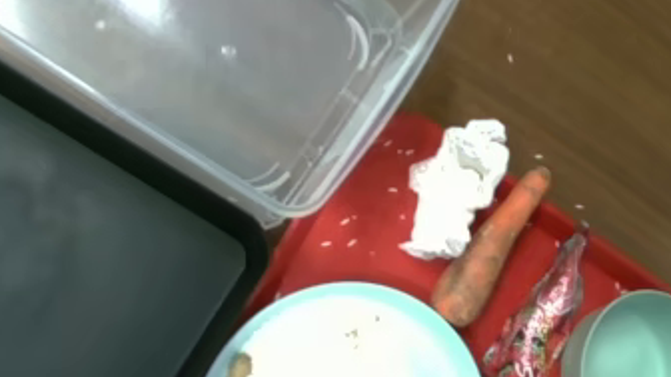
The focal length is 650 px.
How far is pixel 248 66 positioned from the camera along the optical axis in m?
0.444

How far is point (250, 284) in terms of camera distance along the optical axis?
0.403 m

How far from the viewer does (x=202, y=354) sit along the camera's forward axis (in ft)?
1.280

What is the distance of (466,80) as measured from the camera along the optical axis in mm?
482

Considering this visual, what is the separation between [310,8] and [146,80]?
0.119 meters

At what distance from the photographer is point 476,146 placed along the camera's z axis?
1.366 feet

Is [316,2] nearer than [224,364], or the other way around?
[224,364]

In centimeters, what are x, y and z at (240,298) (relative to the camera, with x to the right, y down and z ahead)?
(-5.5, 6.6, 40.0)

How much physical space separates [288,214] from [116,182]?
0.406 feet

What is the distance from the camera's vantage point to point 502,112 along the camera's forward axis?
483 mm

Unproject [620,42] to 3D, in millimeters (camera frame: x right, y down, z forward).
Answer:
(239, -124, 522)

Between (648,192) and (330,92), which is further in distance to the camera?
(648,192)

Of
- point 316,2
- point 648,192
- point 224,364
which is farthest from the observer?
point 648,192

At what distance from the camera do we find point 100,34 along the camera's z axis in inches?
16.88

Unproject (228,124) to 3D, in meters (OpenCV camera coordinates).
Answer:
(-0.066, -0.040, 0.434)

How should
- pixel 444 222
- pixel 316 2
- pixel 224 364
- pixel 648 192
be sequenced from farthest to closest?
pixel 648 192 > pixel 316 2 > pixel 444 222 > pixel 224 364

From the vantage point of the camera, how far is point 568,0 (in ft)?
1.701

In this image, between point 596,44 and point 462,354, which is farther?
point 596,44

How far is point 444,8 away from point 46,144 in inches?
9.50

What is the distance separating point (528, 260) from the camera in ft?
1.506

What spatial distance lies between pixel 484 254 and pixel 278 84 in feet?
0.578

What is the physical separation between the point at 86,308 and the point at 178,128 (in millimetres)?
119

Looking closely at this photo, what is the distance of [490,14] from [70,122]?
0.301m
